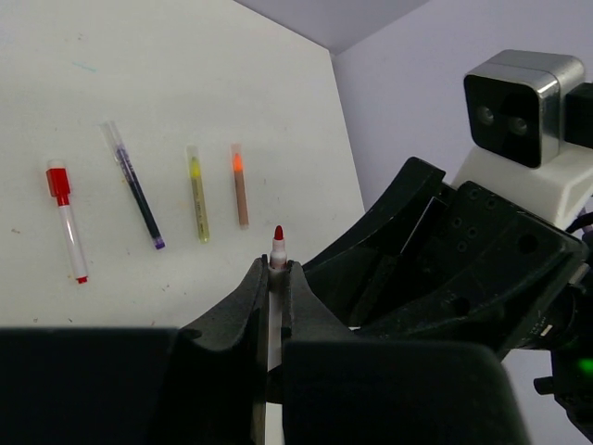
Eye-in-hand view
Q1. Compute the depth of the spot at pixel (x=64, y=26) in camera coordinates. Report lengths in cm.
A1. Somewhere near 36.0 cm.

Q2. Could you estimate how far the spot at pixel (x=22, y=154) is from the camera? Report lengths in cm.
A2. It's about 31.2 cm away.

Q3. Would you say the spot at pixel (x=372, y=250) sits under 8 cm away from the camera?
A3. no

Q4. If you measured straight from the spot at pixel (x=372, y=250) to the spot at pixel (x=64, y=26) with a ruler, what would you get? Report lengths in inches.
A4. Best guess: 15.3 in.

